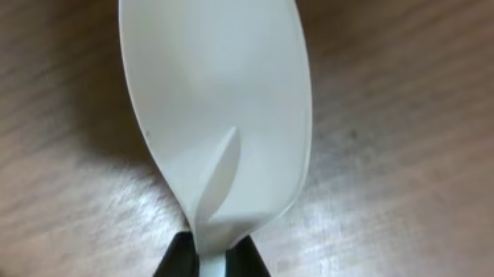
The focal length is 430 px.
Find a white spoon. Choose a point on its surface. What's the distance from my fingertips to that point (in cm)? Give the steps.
Where the fingertips would meet: pixel (209, 266), depth ≈ 9.5 cm
White spoon: pixel (211, 40), depth ≈ 8.5 cm
Forward = object depth - fingertip depth = 8.5 - 9.5 = -1.0 cm
Right of the fingertips ≈ 0.1 cm
Down from the fingertips ≈ -4.8 cm
Distance = √(forward² + right² + down²) = √((-1.0)² + 0.1² + (-4.8)²) = 4.9 cm
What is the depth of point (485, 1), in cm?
8.1
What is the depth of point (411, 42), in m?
0.085
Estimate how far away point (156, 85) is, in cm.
8.9
